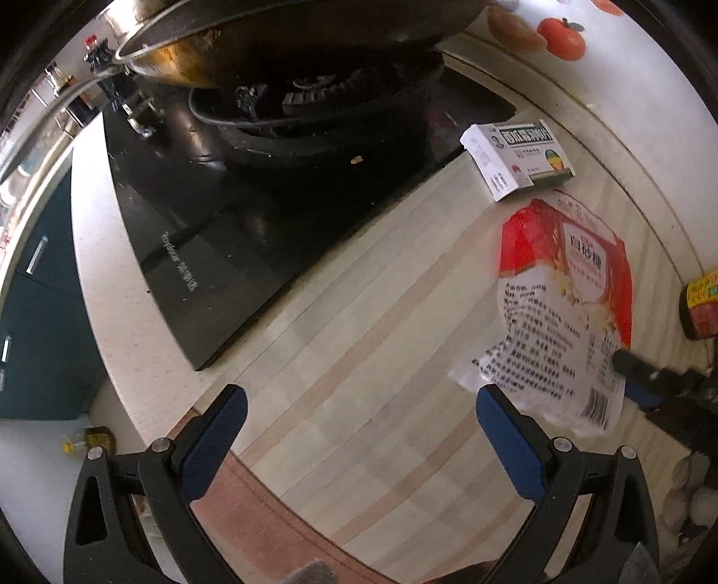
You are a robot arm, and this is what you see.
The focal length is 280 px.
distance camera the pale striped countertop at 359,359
18.1 cm
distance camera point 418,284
19.3 cm
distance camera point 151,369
18.2 cm
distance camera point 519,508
15.1 cm
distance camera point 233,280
19.6 cm
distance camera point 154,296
19.4 cm
